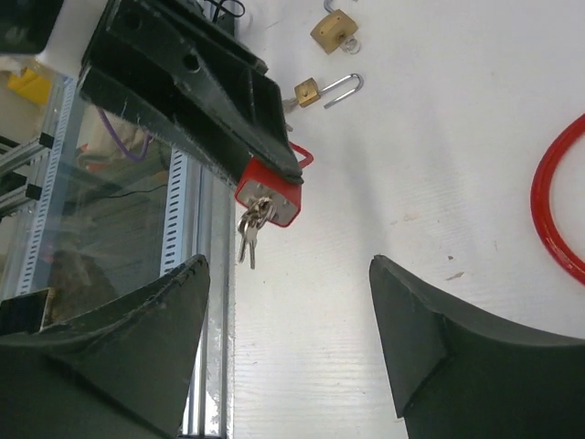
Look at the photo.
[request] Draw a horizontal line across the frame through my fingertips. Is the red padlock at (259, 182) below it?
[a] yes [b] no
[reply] b
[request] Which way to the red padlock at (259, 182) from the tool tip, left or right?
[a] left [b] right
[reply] a
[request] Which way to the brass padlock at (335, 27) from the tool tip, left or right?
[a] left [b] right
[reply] b
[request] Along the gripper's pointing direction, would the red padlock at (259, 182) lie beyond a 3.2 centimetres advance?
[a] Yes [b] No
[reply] a
